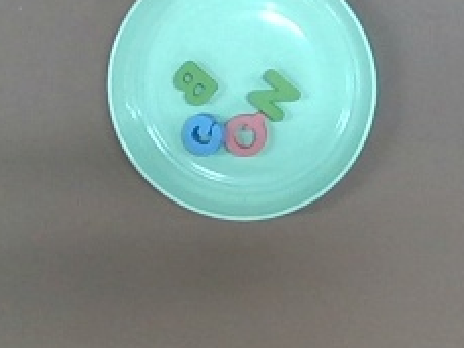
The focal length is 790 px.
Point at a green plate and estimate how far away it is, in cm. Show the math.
Location: (241, 72)
Endpoints: (108, 85), (375, 85)
Size in pixels = 375 − 108 = 267 px
True size ≈ 19.7 cm
Depth = focal length × true size ÷ size in pixels = 790 × 19.7 ÷ 267 = 58.3 cm
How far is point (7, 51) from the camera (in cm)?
60.4
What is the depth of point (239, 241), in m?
0.622
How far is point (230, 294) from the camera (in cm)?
62.8
